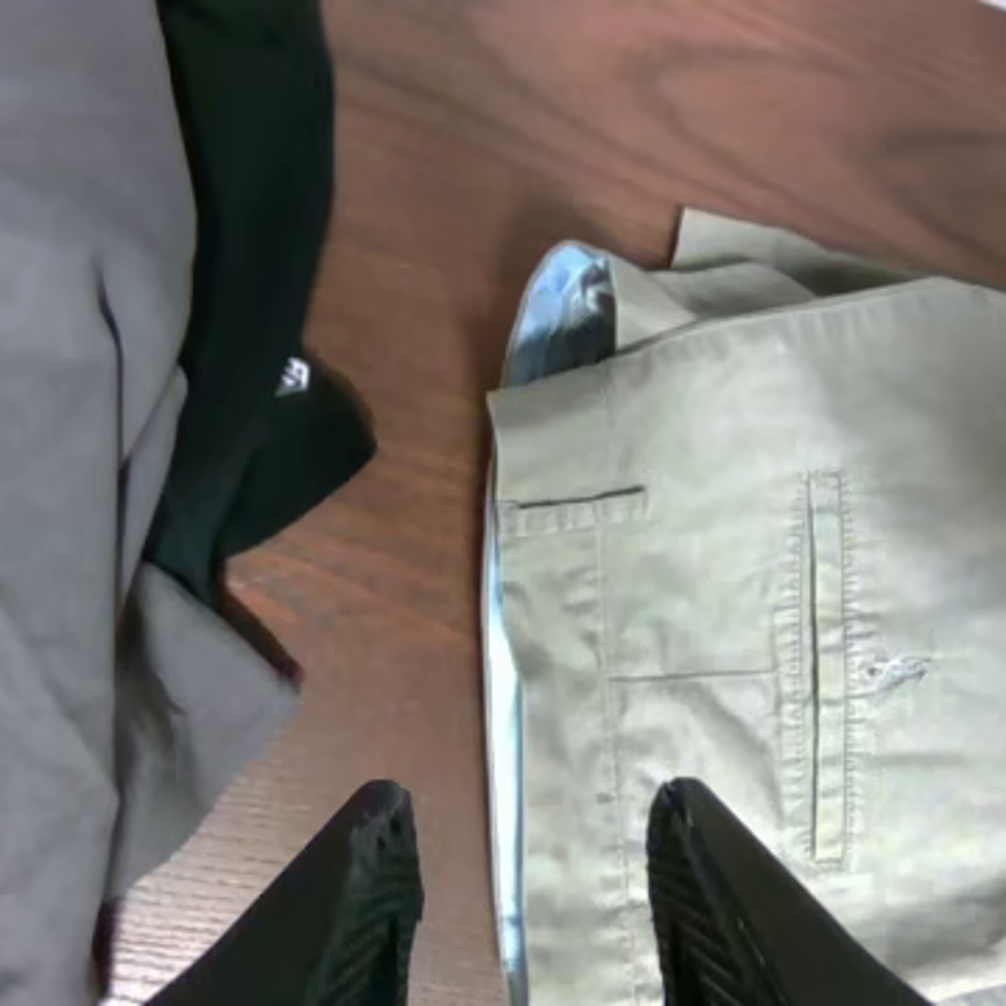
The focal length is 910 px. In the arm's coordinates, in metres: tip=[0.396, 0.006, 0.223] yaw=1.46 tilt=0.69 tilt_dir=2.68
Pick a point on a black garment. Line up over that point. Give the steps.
Black garment: at (269, 445)
Spot straight below the gripper: (350, 718)
Gap right in the image ≈ -0.032 m
Gap up in the image ≈ 0.091 m
Image right, in the arm's axes = (cos(yaw), sin(yaw)) = (cos(1.46), sin(1.46)) = (0.111, 0.994)
Image up, in the arm's axes = (-sin(yaw), cos(yaw)) = (-0.994, 0.111)
Move = gap right · image right + gap up · image up = -0.032 · (0.111, 0.994) + 0.091 · (-0.994, 0.111) = (-0.094, -0.022) m
Target = tip + move = (0.396, 0.006) + (-0.094, -0.022) = (0.302, -0.016) m
Distance to move = √((-0.094)² + (-0.022)²) = 0.097 m
Lined up already (within 0.02 m)? 0.097 ≥ 0.02, so no
